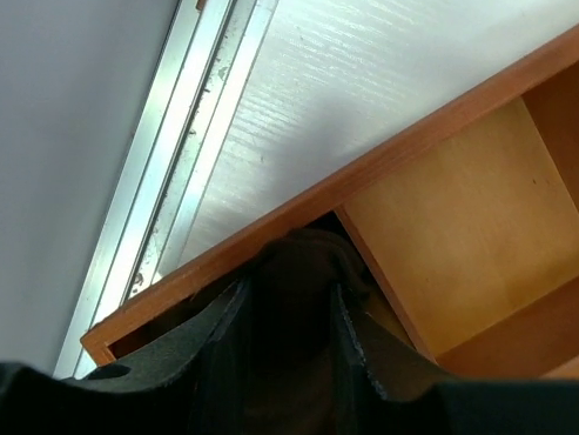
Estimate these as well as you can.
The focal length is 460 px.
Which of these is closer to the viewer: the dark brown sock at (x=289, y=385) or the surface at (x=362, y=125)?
Pretty sure it's the dark brown sock at (x=289, y=385).
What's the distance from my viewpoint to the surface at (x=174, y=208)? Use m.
It's about 0.20 meters away.
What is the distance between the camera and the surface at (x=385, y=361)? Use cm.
I'd estimate 8 centimeters.
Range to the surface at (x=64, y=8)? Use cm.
It's 13 centimeters away.
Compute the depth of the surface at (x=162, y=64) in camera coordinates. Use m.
It's about 0.19 meters away.
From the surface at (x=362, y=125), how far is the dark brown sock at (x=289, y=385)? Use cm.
I get 10 centimeters.
